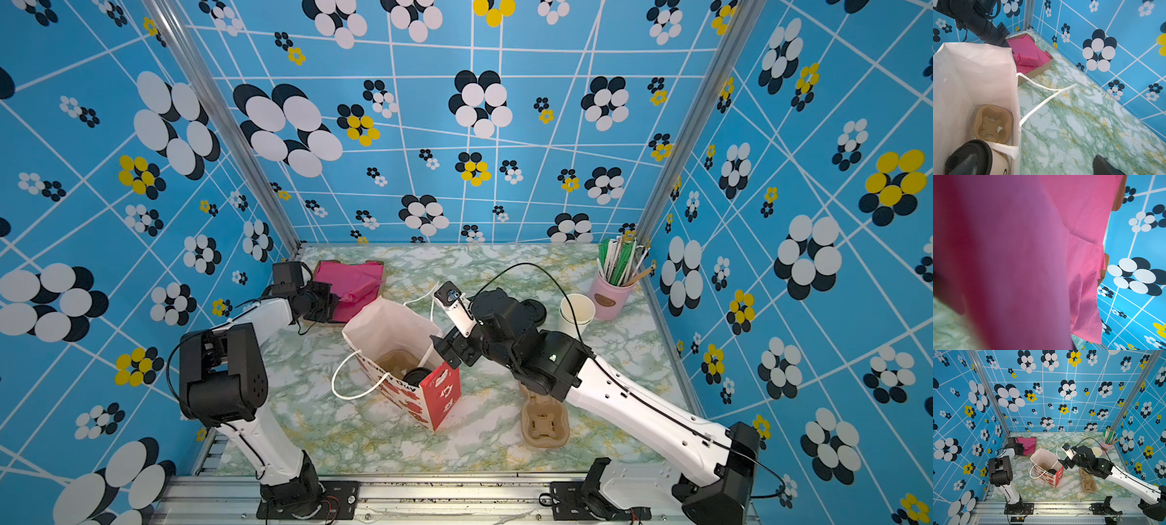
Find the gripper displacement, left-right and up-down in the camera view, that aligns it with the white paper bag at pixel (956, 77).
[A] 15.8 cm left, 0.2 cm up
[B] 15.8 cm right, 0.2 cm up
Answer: A
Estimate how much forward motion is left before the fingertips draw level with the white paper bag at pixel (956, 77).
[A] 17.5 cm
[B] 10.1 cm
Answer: A
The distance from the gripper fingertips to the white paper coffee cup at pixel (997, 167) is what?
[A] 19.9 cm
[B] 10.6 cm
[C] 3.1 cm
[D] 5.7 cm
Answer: A
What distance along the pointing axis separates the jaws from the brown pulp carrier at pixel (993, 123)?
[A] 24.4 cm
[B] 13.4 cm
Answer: A
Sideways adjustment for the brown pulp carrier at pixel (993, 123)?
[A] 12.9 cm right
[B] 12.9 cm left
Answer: B
